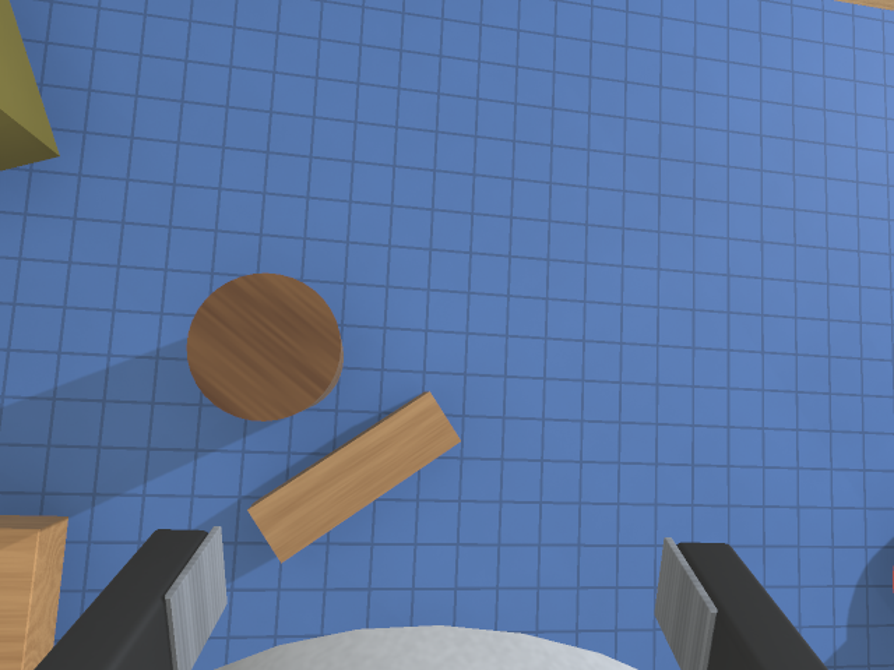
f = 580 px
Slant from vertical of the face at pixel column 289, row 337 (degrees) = 90
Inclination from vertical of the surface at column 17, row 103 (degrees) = 0
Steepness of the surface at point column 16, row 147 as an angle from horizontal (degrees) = 90
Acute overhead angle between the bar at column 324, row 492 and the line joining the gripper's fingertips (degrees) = 34
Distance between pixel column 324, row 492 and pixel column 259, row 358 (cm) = 7.8
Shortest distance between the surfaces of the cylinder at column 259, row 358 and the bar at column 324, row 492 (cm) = 2.2
